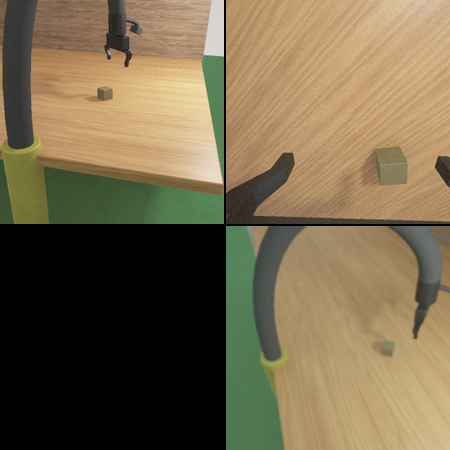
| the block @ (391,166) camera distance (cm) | 20.1 |
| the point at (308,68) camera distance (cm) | 19.8 |
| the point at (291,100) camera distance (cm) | 21.7 |
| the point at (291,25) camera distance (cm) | 18.2 |
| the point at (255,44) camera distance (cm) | 19.3 |
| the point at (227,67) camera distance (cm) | 20.6 |
